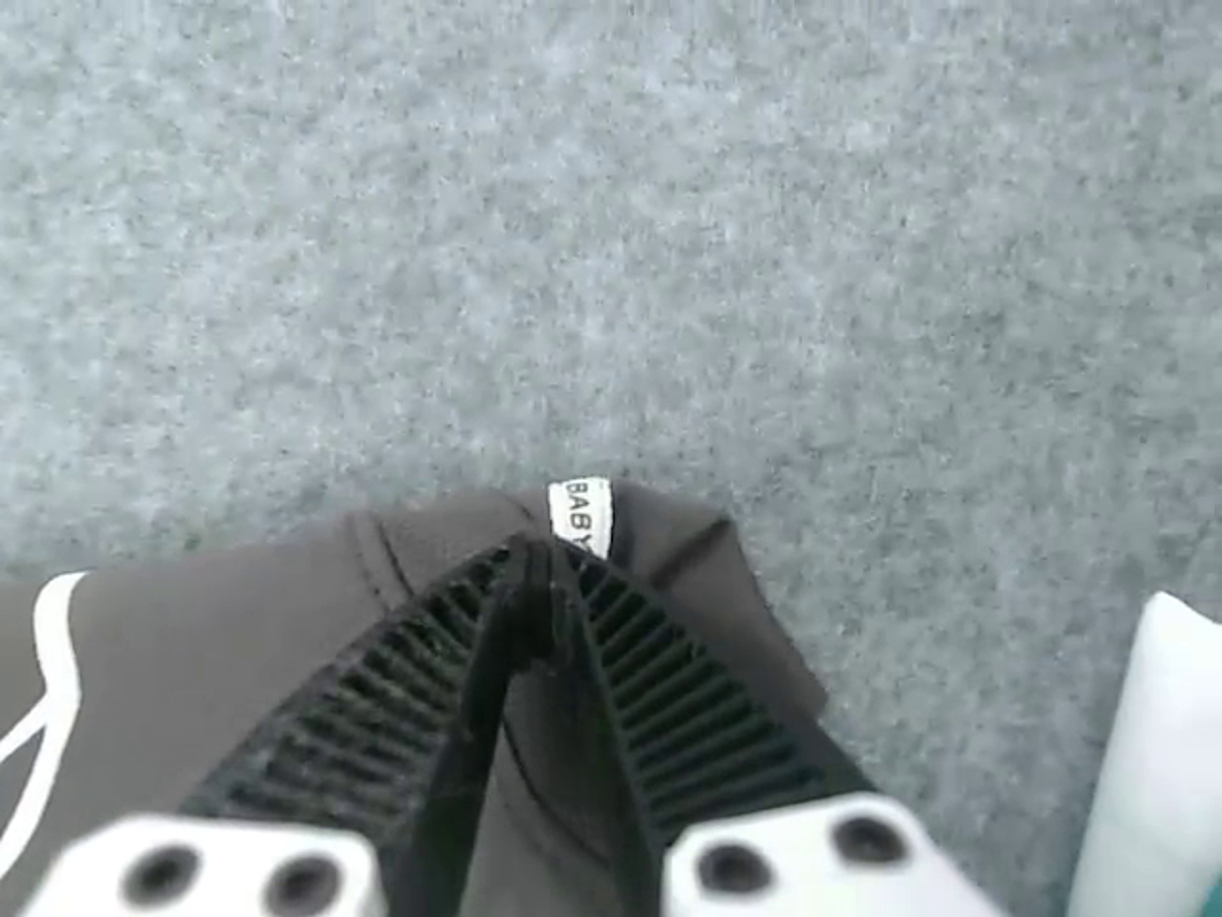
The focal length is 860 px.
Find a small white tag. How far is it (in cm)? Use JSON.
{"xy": [579, 505], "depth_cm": 14.2}
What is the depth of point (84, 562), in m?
0.16
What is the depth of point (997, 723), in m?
0.15
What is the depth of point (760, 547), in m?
0.15
